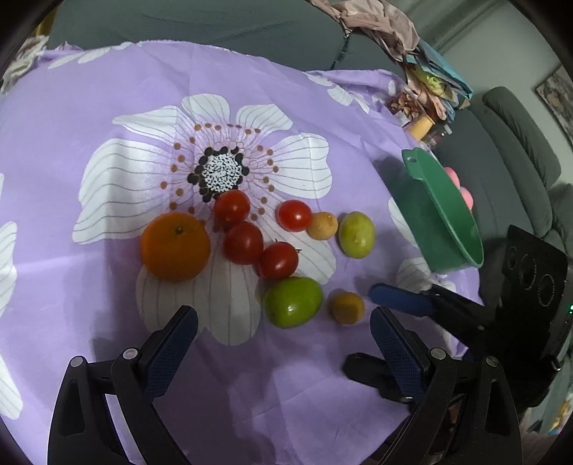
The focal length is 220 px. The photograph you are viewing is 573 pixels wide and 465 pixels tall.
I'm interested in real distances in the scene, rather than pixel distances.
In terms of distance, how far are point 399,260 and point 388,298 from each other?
65 mm

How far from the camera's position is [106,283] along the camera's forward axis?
0.273 ft

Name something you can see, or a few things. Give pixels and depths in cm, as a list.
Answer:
- red tomato [244,243]: 13.9 cm

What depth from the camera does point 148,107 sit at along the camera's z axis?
0.157m

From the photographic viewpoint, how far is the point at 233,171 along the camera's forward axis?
0.562ft

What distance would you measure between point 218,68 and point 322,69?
14.10 inches

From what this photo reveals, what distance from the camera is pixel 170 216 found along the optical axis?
0.112m

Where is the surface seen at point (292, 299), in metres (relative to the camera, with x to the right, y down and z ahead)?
(0.004, 0.033, 0.130)

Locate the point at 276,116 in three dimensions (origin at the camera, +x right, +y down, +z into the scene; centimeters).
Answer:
(-1.0, -13.9, 21.1)

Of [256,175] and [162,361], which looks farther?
[256,175]

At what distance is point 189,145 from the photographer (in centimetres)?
14.7

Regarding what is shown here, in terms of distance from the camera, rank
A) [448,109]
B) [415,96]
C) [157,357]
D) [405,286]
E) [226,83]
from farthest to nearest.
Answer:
[448,109], [415,96], [226,83], [405,286], [157,357]

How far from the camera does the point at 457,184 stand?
51.0 centimetres

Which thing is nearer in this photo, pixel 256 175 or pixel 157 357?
pixel 157 357

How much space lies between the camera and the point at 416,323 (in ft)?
0.628

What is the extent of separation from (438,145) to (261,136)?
819 mm

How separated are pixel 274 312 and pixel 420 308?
116 millimetres

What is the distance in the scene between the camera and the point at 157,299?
0.360 ft
